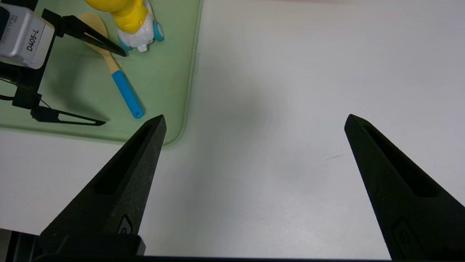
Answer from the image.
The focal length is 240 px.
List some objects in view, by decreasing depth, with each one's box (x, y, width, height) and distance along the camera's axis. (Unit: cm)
- green tray: [0, 0, 202, 147]; 34.2 cm
- wooden spoon blue handle: [112, 70, 31, 49]; 31.8 cm
- yellow toy: [85, 0, 79, 52]; 29.4 cm

